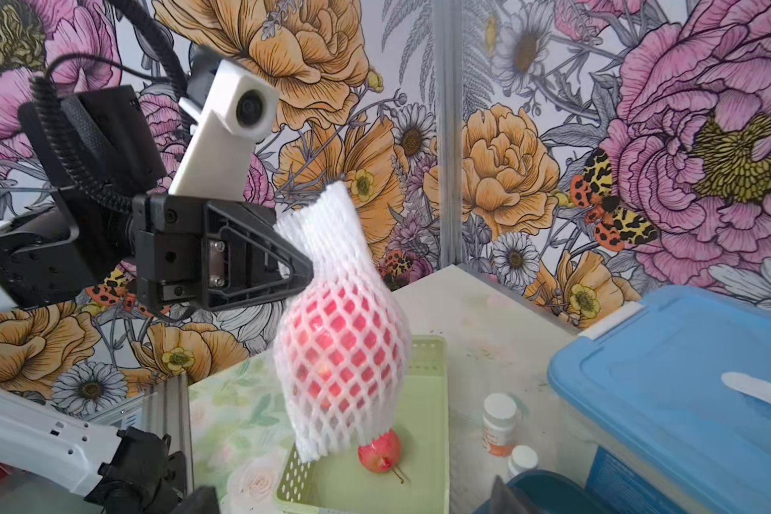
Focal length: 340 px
[INFO] forward gap from the fingertips along the approach axis to the green basket at x=338, y=499: 249 millimeters
[INFO] the green basket at x=338, y=499 offset from gripper (L/R): Left 25 millimeters
